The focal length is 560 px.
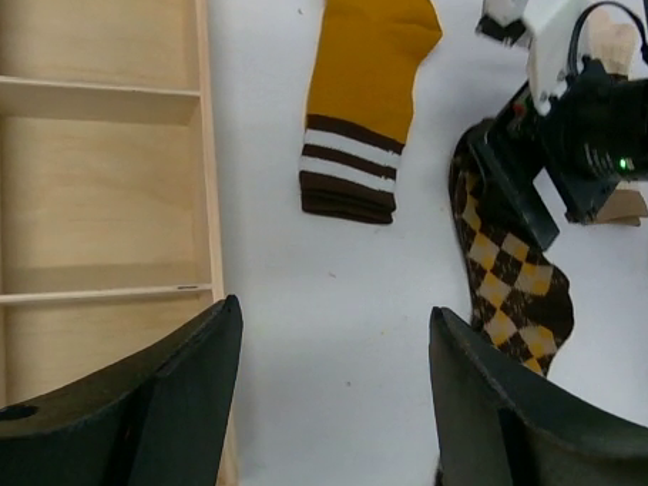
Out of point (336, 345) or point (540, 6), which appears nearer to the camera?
point (540, 6)

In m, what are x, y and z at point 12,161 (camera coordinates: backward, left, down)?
(-0.325, 0.176, -0.046)

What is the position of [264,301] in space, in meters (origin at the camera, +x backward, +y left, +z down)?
(-0.369, 0.039, 0.038)

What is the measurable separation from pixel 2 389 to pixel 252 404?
5.45 inches

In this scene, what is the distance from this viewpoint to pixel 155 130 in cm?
35.6

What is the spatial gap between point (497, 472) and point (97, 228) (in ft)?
1.001

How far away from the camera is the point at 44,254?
323 mm

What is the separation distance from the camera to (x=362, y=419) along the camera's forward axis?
381 mm

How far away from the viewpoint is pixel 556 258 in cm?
46.6

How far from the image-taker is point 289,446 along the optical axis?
0.360 meters

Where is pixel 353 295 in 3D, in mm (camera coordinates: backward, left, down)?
(-393, -22, 37)

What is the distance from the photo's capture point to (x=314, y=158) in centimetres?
39.0

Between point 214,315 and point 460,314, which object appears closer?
point 214,315

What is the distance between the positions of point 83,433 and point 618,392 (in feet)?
1.660

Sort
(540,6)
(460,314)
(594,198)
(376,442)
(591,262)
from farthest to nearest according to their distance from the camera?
(591,262)
(460,314)
(376,442)
(594,198)
(540,6)

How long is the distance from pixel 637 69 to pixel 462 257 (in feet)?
0.985

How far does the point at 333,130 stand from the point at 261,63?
6.8cm

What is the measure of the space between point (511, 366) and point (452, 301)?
33.0cm

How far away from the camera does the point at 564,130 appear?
0.332 metres

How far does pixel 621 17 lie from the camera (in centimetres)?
54.0

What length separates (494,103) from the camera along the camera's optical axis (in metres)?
0.466

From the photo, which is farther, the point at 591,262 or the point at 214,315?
the point at 591,262

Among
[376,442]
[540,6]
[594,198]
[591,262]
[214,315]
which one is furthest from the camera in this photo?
[591,262]
